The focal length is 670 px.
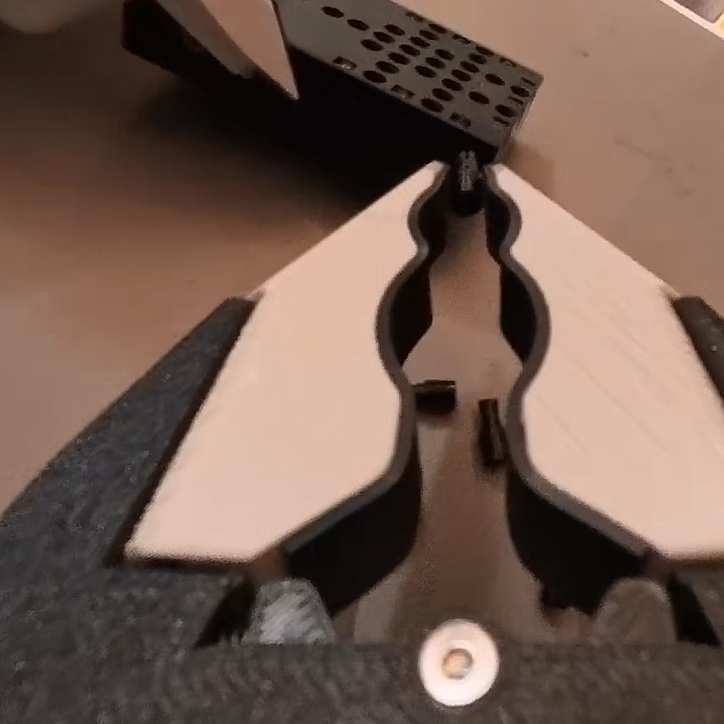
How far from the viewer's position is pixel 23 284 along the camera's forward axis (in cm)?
18.5

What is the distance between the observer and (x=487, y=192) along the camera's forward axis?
0.122 meters

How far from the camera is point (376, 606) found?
163 mm

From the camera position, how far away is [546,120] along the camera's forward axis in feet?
0.688

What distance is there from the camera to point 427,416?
0.176 m

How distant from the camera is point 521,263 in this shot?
99 mm

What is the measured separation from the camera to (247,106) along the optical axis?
7.16 inches

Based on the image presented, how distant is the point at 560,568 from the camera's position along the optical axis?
7.7cm

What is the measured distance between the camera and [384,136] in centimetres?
17.1
